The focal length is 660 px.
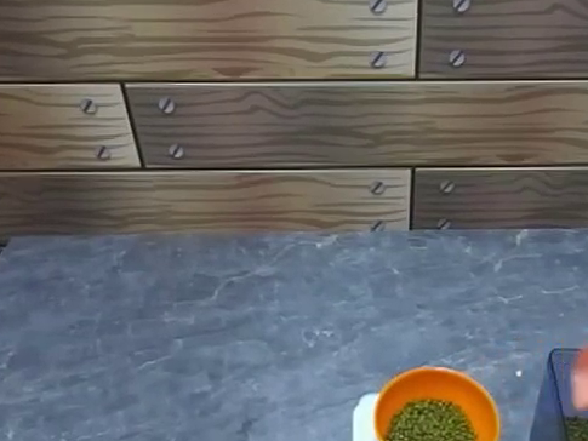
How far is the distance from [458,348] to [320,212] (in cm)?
28.5

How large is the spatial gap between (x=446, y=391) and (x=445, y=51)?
393 millimetres

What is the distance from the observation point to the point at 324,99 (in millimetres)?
813

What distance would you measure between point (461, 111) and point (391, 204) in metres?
0.170

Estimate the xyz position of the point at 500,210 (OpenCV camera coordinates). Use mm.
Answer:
(291, -14, 898)

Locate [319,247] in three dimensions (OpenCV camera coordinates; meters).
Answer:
(0.038, 0.037, 0.909)

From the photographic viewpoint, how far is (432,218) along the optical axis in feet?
2.990

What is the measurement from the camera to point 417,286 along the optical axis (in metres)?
0.832

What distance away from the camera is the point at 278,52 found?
2.569 feet

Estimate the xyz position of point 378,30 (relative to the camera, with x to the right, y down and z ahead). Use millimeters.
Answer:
(98, -219, 754)

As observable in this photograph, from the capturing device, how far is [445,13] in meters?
0.732

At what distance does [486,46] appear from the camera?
0.750 meters

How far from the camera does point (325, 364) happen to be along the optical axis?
29.65 inches

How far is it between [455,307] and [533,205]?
0.678 feet

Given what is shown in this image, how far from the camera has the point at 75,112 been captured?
0.859 meters

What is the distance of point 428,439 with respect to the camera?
1.915 feet
